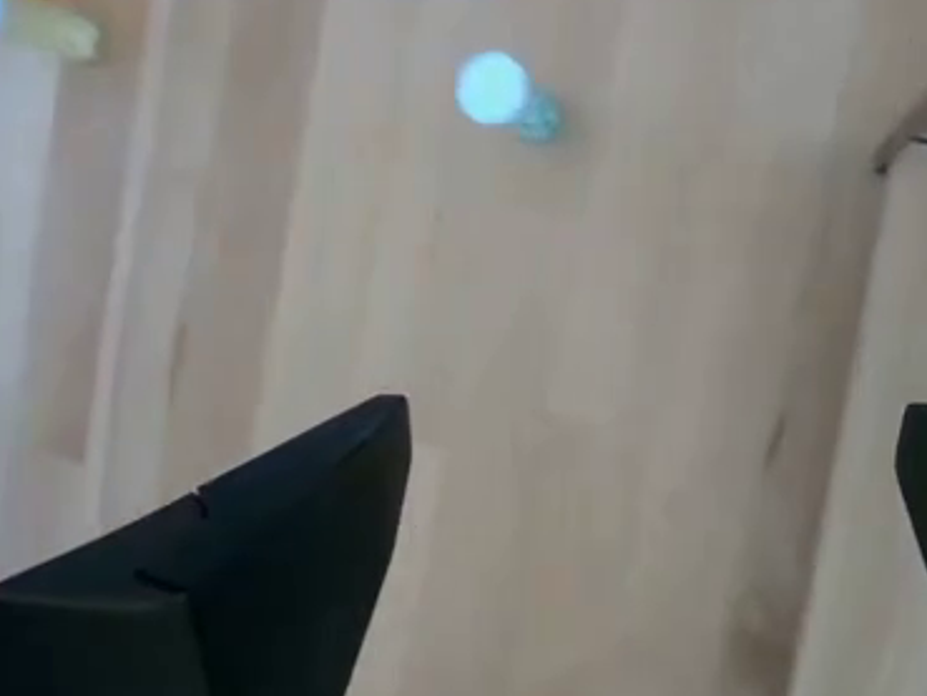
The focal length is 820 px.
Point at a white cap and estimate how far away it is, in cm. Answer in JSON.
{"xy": [493, 79], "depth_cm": 29.8}
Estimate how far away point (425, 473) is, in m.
0.377
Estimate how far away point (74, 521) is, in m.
0.421
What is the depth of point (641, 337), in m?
0.353
